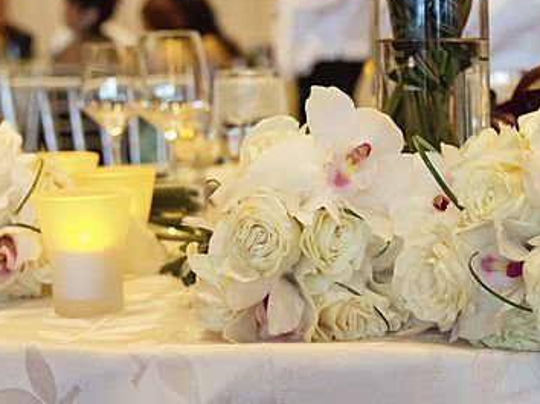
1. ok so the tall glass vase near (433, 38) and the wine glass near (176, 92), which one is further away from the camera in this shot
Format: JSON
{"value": "wine glass"}
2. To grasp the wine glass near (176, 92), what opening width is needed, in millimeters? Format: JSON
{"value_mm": 71}
